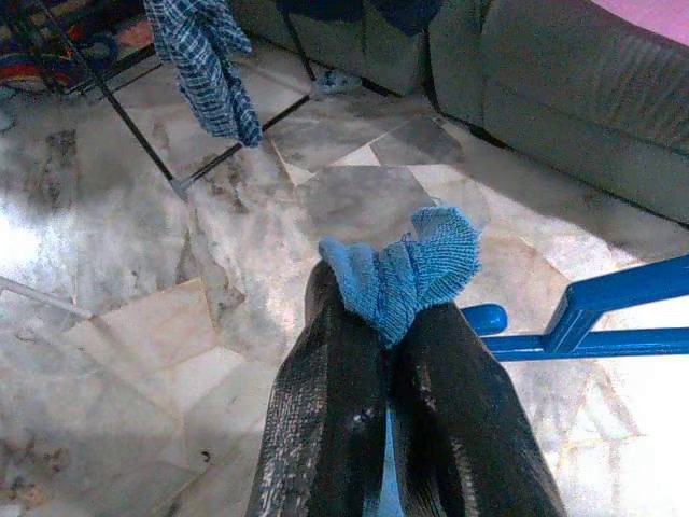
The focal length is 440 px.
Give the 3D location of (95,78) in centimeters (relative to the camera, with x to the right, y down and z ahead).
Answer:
(-53.0, -37.4, 91.4)

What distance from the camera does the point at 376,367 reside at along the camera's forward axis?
6.3 cm

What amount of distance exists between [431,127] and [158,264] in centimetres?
80.6

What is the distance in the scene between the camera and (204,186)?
1.17 metres

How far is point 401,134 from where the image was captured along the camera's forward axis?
48.29 inches

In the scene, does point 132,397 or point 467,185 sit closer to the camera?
point 132,397

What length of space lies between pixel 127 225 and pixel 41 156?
444 millimetres

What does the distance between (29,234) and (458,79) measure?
1.15 m

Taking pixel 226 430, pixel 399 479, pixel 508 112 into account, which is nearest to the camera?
pixel 399 479

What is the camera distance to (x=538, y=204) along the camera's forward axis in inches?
41.28

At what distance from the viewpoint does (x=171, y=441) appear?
2.653 feet

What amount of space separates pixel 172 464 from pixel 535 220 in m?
0.92

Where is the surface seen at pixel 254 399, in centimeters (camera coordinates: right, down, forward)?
(-17.9, 27.4, 83.6)

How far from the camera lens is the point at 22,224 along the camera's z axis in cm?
113.1

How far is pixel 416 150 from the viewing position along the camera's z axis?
1.19 m

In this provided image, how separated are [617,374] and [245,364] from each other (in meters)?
0.71

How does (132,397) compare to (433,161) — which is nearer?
(132,397)

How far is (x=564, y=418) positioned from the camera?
77.7 cm

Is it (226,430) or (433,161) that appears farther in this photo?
(433,161)

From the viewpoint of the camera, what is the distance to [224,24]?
649mm

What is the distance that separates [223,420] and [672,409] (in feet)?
2.68

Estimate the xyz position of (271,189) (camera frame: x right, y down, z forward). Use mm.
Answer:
(-199, -177, 1146)

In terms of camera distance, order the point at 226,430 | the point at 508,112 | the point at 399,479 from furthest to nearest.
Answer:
the point at 508,112 > the point at 226,430 > the point at 399,479
